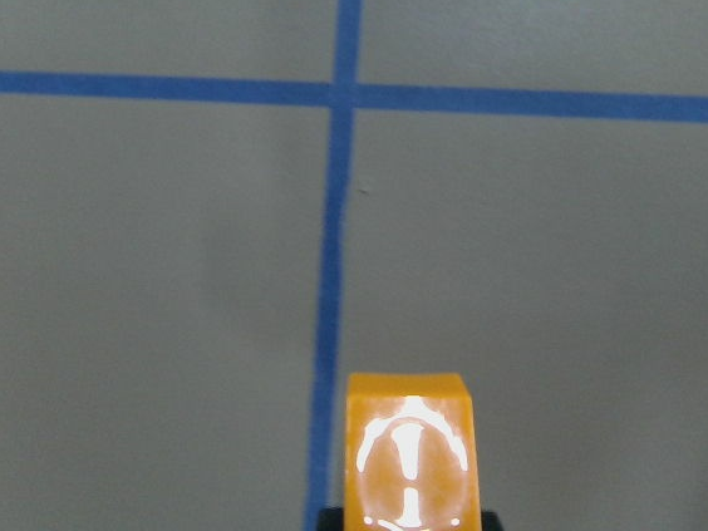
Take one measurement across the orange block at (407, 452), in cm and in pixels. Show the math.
True span ≈ 3.0 cm
Edge pixels: (345, 452), (475, 452)
Span in the image = 475 - 345 = 130 px
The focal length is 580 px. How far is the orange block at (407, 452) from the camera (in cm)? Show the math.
Depth = focal length * true span / span in the image = 580 * 3.0 / 130 = 13.4 cm
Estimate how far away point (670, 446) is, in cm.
21.4
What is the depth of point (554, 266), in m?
0.222
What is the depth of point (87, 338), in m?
0.247
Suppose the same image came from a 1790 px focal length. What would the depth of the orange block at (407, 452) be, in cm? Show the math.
Depth = focal length * true span / span in the image = 1790 * 3.0 / 130 = 41.3 cm
